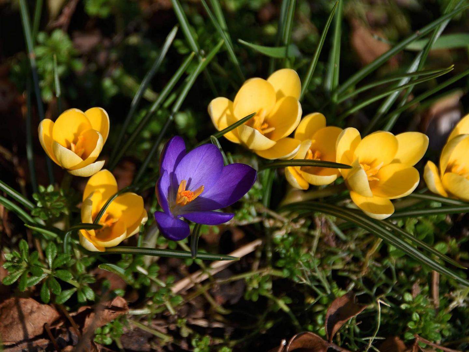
length of the purple petal at [227, 188] (m)	0.04
the purple crocus flower at [197, 187] est. width (m)	0.05
